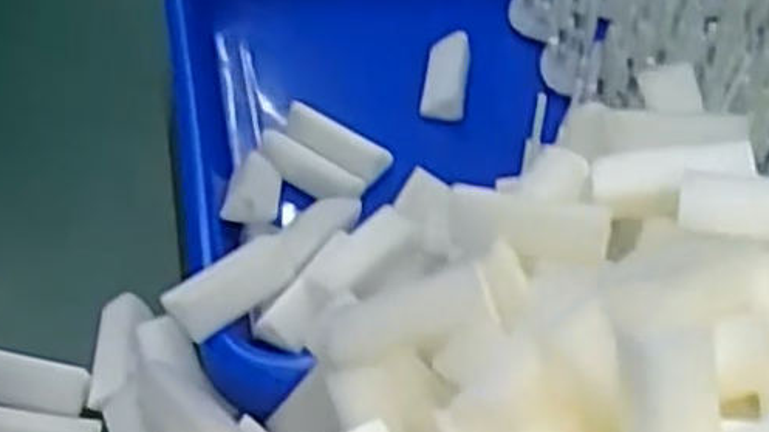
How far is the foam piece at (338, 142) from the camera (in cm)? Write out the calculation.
Edges: (287, 112), (385, 171)
True size ≈ 4.7 cm
Apparent size = √((385 − 287)² + (171 − 112)²) = 114 px
Focal length ≈ 1030 px
Depth = focal length × true size / apparent size = 1030 × 4.7 / 114 = 42.5 cm
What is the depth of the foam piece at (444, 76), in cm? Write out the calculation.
Edges: (454, 30), (444, 122)
True size ≈ 4.1 cm
Apparent size = √((454 − 444)² + (122 − 30)²) = 93 px
Depth = focal length × true size / apparent size = 1030 × 4.1 / 93 = 45.4 cm
